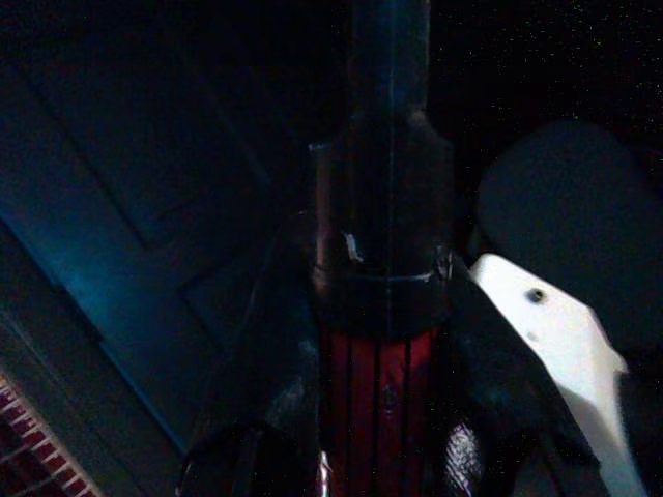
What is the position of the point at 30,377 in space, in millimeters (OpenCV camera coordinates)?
(-379, 162, 523)

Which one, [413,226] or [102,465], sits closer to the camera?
[413,226]

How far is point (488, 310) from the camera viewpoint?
67 millimetres

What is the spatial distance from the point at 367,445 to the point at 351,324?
0.021 meters

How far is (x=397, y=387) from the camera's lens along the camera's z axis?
0.064 metres

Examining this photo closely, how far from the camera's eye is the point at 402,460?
68 mm

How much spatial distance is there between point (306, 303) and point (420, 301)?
18mm

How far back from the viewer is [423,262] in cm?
6.1

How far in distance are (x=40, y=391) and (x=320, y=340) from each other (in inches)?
23.90

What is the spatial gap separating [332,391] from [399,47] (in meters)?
0.053

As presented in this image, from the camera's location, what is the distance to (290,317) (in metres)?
0.063

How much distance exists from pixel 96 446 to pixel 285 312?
0.613 meters

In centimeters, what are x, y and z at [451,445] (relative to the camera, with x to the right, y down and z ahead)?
(1.7, 2.9, 6.1)

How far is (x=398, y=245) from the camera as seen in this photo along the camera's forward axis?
0.059m

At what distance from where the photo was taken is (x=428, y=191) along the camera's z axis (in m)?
0.060

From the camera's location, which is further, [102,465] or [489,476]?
[102,465]

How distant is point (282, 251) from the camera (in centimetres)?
7.5

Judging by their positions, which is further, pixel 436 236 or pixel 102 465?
pixel 102 465

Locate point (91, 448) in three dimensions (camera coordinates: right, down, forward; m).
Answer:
(-0.310, 0.257, 0.535)

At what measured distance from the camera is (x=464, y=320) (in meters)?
0.065
